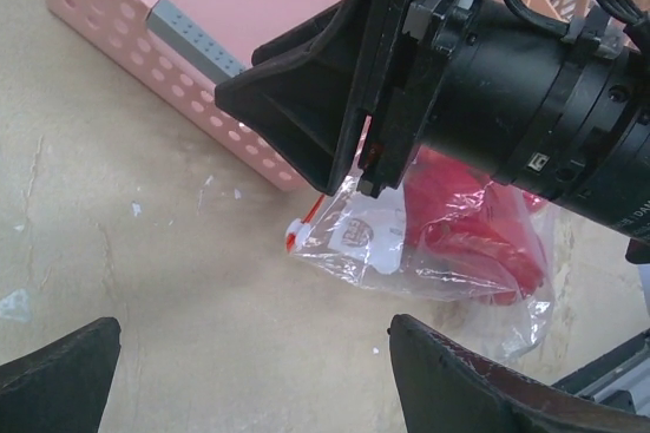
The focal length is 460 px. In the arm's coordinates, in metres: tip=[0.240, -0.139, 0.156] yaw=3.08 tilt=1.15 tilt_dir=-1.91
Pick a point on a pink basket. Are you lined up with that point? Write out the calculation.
Pink basket: pixel (184, 25)
Going straight down, the gripper lands at: (134, 340)
Error right in the image ≈ -0.010 m (measured parallel to the ground, though from here the point appears right of the landing spot)
Error up in the image ≈ 0.146 m
Image right, in the arm's axes = (cos(yaw), sin(yaw)) = (cos(3.08), sin(3.08)) = (-0.998, 0.062)
Image up, in the arm's axes = (-sin(yaw), cos(yaw)) = (-0.062, -0.998)
Move = error right * image right + error up * image up = -0.010 * (-0.998, 0.062) + 0.146 * (-0.062, -0.998) = (0.001, -0.146) m
New position = tip + move = (0.240, -0.139) + (0.001, -0.146) = (0.241, -0.285) m
Distance to move = sqrt(0.001^2 + (-0.146)^2) = 0.146 m
Lined up (within 0.02 m)? 0.146 >= 0.02, so no
